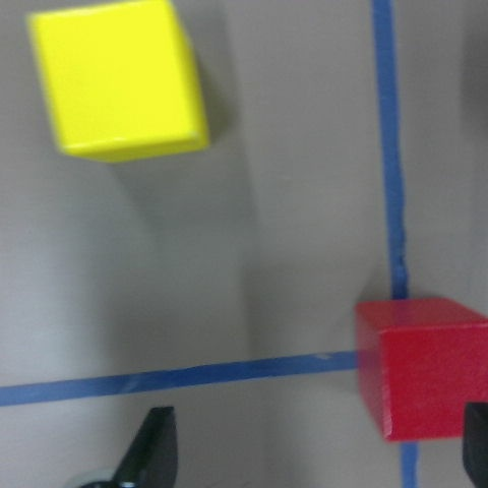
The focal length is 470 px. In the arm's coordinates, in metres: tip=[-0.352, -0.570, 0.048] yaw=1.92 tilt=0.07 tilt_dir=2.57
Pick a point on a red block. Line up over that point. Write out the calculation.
Red block: at (429, 351)
Spot straight below the gripper: (300, 363)
Error right in the image ≈ 0.041 m
Error up in the image ≈ 0.019 m
Image right, in the arm's axes = (cos(yaw), sin(yaw)) = (cos(1.92), sin(1.92)) = (-0.342, 0.940)
Image up, in the arm's axes = (-sin(yaw), cos(yaw)) = (-0.940, -0.342)
Move = error right × image right + error up × image up = 0.041 × (-0.342, 0.940) + 0.019 × (-0.940, -0.342) = (-0.032, 0.032) m
Goal = tip + move = (-0.352, -0.570) + (-0.032, 0.032) = (-0.384, -0.538) m
Distance to move = √((-0.032)² + 0.032²) = 0.045 m
Lined up before the move (within 0.02 m)? 0.045 ≥ 0.02, so no
